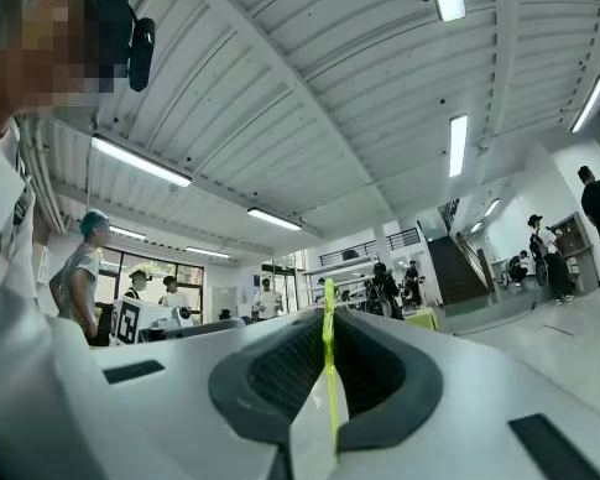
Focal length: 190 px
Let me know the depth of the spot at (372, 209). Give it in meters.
4.03 m.
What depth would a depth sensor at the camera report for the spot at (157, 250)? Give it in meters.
5.11 m.
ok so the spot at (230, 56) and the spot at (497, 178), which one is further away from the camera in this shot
The spot at (497, 178).
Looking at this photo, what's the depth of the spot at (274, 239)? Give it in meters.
5.24 m.
